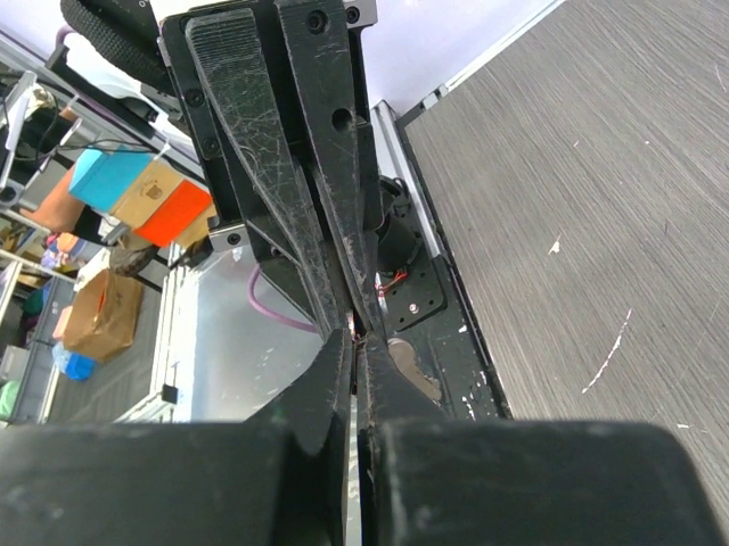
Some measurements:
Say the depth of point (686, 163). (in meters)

roughly 0.428 m

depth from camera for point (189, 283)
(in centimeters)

roughly 93.9 cm

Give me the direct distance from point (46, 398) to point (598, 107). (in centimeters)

roughly 380.2 cm

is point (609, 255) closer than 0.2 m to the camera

no

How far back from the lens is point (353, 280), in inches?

roughly 6.3 in

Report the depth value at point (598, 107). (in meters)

roughly 0.516 m

